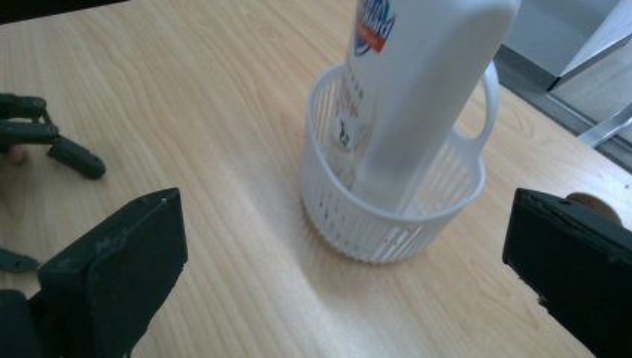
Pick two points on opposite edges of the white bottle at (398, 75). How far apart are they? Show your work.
Physical size ≈ 6.3 cm
Endpoints: (349, 47), (459, 110)
Size in the image = √((459 - 349)² + (110 - 47)²) = 127 px
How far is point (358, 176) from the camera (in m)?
0.192
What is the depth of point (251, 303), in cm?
22.6
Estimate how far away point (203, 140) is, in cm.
30.8
